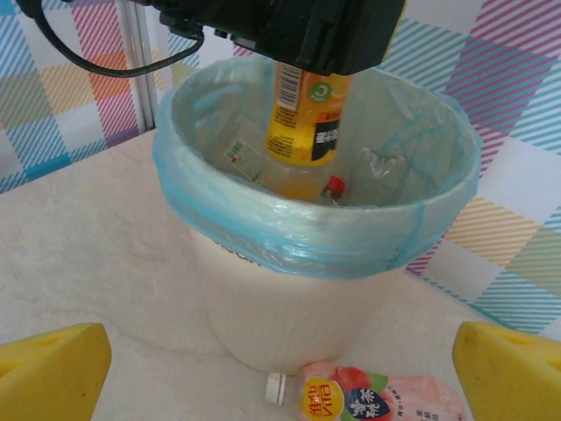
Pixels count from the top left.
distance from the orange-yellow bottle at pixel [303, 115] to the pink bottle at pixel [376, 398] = 30 cm.
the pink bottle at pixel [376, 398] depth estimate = 36 cm.
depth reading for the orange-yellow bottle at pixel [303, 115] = 25 cm.
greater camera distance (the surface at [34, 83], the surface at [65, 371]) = The surface at [34, 83].
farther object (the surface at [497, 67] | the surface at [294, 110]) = The surface at [497, 67].
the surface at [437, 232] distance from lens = 24 cm.
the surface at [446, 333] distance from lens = 49 cm.
